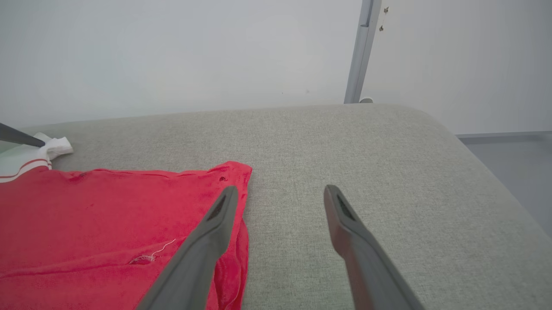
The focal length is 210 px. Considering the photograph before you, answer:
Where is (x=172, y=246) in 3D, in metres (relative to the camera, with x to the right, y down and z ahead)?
(-0.093, 0.082, 0.192)

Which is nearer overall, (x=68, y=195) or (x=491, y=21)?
(x=68, y=195)

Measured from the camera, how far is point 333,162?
285 mm

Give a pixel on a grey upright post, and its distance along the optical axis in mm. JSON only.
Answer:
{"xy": [360, 52], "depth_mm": 544}

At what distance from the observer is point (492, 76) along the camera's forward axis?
0.644 metres

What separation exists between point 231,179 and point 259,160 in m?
0.060

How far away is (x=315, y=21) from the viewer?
1.522ft

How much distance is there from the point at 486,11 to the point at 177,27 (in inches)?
30.28

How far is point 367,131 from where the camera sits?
0.346 m

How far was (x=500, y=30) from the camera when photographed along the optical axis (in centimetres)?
55.5

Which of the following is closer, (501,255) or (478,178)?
(501,255)

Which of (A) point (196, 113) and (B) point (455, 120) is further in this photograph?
(B) point (455, 120)

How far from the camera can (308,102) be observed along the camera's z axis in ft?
1.934

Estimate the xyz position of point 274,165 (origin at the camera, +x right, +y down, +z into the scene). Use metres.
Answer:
(-0.002, 0.013, 0.281)

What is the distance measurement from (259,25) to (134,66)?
308 mm

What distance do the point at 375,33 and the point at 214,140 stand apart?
501mm

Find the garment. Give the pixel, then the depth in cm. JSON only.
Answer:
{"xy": [86, 223], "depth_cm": 21.7}

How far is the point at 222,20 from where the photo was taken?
17.63 inches

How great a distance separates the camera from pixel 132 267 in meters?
0.179
